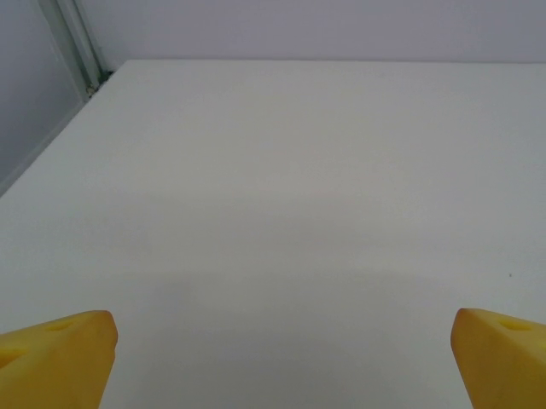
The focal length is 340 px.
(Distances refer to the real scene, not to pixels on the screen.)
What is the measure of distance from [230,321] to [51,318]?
0.100 metres

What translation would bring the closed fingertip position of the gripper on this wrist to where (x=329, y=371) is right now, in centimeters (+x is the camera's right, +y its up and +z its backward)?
(2.8, -4.8, -7.1)

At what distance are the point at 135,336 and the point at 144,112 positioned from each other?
23.9 cm

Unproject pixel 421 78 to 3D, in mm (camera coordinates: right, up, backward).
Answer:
(179, 148, -391)

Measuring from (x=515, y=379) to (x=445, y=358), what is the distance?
0.372 feet

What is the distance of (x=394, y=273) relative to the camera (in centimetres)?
20.4

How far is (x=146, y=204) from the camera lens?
247mm

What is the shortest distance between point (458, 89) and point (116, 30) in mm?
403

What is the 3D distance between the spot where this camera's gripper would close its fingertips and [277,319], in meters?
0.096

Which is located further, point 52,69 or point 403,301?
point 52,69

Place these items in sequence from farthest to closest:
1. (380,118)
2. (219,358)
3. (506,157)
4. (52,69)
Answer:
(52,69), (380,118), (506,157), (219,358)

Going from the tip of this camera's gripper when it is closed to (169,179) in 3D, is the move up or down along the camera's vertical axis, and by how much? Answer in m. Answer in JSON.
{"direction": "up", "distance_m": 0.055}

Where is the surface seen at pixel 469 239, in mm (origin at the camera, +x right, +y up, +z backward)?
(134, -24, -223)

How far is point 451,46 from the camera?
407 mm

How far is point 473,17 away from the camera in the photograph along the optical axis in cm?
38.3

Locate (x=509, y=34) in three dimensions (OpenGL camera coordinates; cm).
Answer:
(28.6, 20.3, -39.6)

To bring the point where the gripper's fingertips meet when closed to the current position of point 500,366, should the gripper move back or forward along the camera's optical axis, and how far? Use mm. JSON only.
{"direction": "back", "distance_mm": 18}

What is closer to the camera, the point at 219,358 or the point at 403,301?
the point at 219,358

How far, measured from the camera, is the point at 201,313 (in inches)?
7.35

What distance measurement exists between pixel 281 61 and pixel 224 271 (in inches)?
12.27

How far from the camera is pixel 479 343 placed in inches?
3.21

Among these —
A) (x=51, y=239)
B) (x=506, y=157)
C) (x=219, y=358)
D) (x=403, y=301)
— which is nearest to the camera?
(x=219, y=358)

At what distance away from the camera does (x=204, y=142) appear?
30.3cm

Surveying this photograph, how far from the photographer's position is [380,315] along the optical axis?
18.5 cm

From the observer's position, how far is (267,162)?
283mm

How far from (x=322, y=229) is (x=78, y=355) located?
172mm

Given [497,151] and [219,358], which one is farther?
[497,151]
